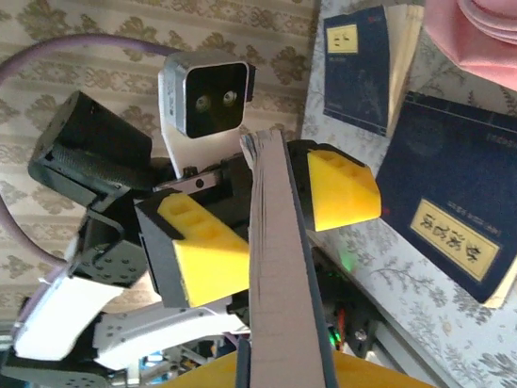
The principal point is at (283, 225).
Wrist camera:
Please state where the yellow label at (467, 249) is relative to the camera as three numbers (x, y, z) in centimeters, using axes x right, y down, z forward.
=> [14.5, 1.8, 28.8]
